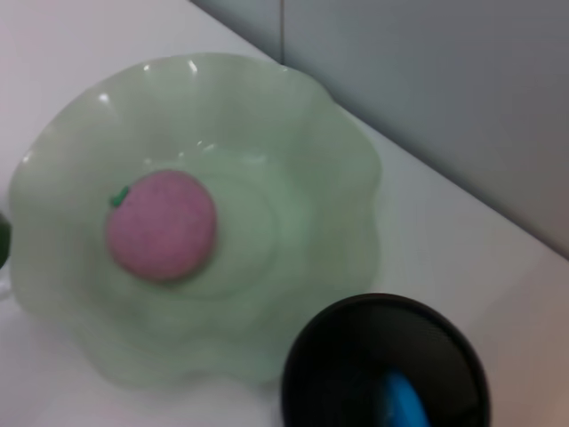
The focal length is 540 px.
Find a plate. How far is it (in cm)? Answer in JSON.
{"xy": [337, 161], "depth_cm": 33.9}
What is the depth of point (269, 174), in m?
0.375
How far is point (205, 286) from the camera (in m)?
0.339
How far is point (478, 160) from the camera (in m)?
0.359
